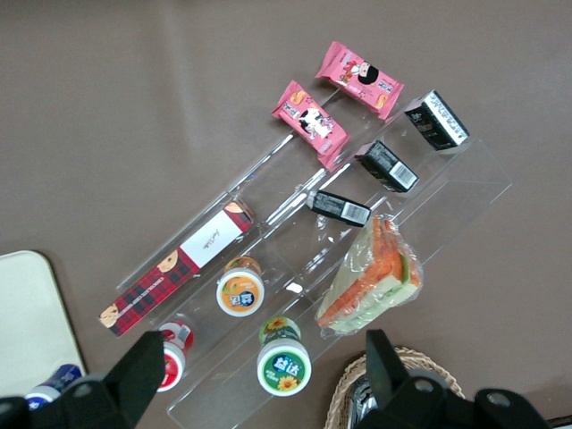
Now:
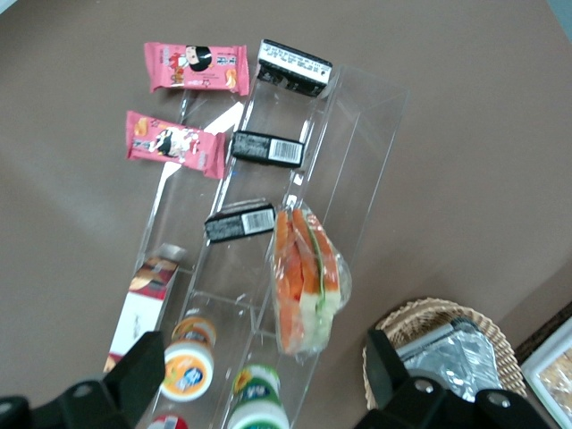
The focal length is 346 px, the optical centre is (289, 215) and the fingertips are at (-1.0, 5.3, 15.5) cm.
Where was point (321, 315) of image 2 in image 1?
[380, 302]
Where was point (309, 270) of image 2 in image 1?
[398, 263]
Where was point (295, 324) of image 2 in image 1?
[353, 300]
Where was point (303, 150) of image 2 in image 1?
[415, 182]
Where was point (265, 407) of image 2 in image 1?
[301, 347]
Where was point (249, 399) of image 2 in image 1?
[287, 337]
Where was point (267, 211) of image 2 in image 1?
[365, 210]
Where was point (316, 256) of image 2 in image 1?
[404, 256]
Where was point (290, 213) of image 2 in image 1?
[382, 220]
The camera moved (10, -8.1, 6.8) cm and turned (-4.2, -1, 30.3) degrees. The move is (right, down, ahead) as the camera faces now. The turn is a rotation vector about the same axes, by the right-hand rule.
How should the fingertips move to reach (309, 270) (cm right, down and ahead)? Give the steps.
Match in image 1: (398, 263)
Lens distortion: small
Corrected for the turn = (398, 263) rotated by (4.2, 1, -30.3) degrees = (407, 176)
Parallax in x = 407 − 309 = 98 px
Pixels from centre = 407 − 289 = 118 px
Depth = (focal length × move right − pixels from centre × move ahead) / parallax = (346 × 10 − 118 × 6.8) / 98 = (3460 − 802.4) / 98 = 2657.6 / 98 = 27.1 cm
Right of the camera = (x − centre x) × depth / focal length = (309 − 289) × 27.1 / 346 = 1.6 cm
Down from the camera = (y − centre y) × depth / focal length = (270 − 215) × 27.1 / 346 = 4.3 cm
Offset = (right, down, depth) − fingertips = (1.6, 4.3, 27.1) − (-1.0, 5.3, 15.5) = (2.6, -1.0, 11.6) cm
Between the fingers? no
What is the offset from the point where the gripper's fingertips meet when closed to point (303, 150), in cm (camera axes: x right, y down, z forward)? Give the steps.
Match in image 1: (415, 182)
Lens distortion: small
Corrected for the turn = (415, 182) rotated by (4.2, 1, -30.3) degrees = (382, 95)
Parallax in x = 382 − 303 = 79 px
Pixels from centre = 382 − 289 = 93 px
Depth = (focal length × move right − pixels from centre × move ahead) / parallax = (346 × 10 − 93 × 6.8) / 79 = (3460 − 632.4) / 79 = 2827.6 / 79 = 35.8 cm
Right of the camera = (x − centre x) × depth / focal length = (303 − 289) × 35.8 / 346 = 1.4 cm
Down from the camera = (y − centre y) × depth / focal length = (150 − 215) × 35.8 / 346 = -6.7 cm
Offset = (right, down, depth) − fingertips = (1.4, -6.7, 35.8) − (-1.0, 5.3, 15.5) = (2.4, -12.0, 20.3) cm
Between the fingers? no
